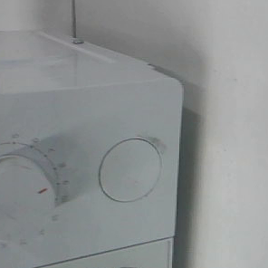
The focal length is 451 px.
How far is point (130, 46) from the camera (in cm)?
32.0
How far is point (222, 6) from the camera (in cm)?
21.9
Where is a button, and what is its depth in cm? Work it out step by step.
Pixel: (130, 170)
Endpoints: (130, 138), (130, 201)
Size in the image = 201 - 138 = 63 px
Physical size ~ 3.4 cm
Distance = focal length * physical size / size in the image = 451 * 3.4 / 63 = 24.3 cm
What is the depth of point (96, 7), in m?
0.379
